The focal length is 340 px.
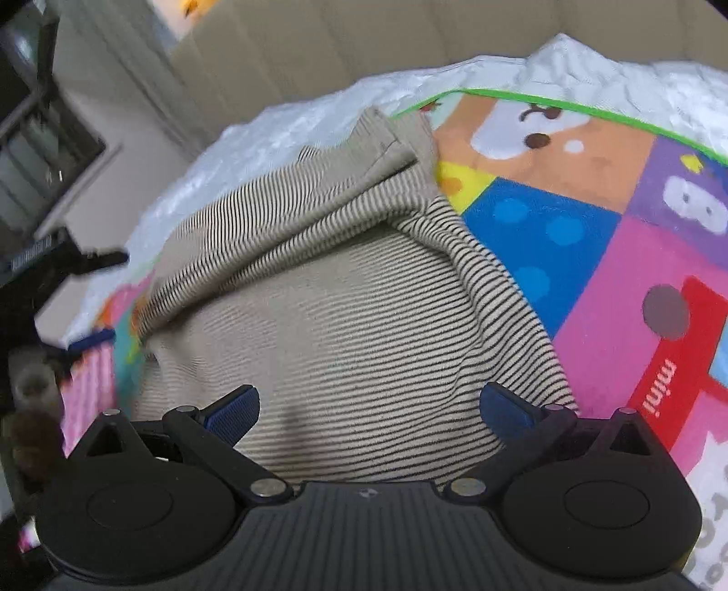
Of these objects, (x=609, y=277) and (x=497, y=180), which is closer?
(x=609, y=277)

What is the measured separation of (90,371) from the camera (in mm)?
316

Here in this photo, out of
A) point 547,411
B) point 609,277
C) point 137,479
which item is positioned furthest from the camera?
point 609,277

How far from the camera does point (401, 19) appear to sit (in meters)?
0.36

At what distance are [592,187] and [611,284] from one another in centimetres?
7.4

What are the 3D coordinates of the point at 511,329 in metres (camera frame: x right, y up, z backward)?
(0.058, -0.009, -0.131)

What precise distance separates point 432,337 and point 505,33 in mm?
429

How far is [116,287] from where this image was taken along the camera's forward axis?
454 millimetres

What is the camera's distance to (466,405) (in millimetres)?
133

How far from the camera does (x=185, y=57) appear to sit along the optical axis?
570 millimetres

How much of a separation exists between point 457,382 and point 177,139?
5.437ft

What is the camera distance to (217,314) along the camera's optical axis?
230mm

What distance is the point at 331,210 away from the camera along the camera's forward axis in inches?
8.37

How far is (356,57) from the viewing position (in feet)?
1.46

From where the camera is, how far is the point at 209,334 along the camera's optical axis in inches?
8.82

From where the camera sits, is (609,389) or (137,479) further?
(609,389)

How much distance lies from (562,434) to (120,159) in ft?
5.64

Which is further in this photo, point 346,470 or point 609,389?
point 346,470

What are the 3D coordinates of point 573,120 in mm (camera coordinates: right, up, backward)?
(159, 146, -198)

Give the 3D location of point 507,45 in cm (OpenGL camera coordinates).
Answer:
(18.3, 34.9, -32.1)

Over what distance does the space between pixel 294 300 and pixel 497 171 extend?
6.36 inches

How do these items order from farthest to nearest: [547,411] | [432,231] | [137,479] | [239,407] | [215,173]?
1. [215,173]
2. [432,231]
3. [239,407]
4. [547,411]
5. [137,479]

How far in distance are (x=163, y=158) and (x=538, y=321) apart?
1.70m
